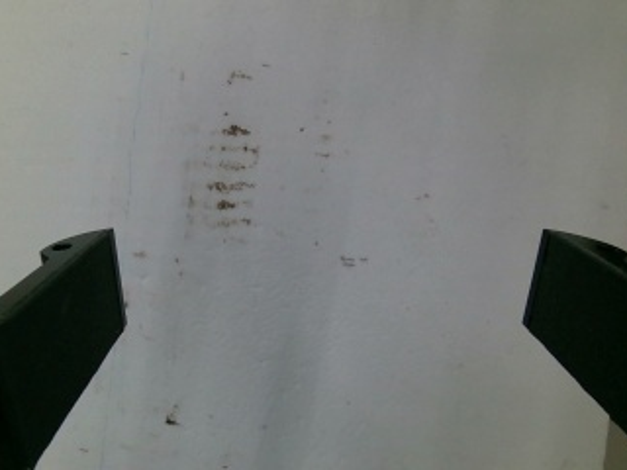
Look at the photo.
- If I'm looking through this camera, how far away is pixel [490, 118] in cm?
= 25.5
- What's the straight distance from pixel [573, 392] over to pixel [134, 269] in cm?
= 26.7
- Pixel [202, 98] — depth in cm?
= 25.2
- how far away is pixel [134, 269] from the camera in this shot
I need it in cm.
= 24.9
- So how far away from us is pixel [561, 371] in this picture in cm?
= 25.4
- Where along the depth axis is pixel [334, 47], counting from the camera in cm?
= 25.4
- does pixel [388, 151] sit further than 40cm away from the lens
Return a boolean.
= false
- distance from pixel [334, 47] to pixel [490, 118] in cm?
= 10.1
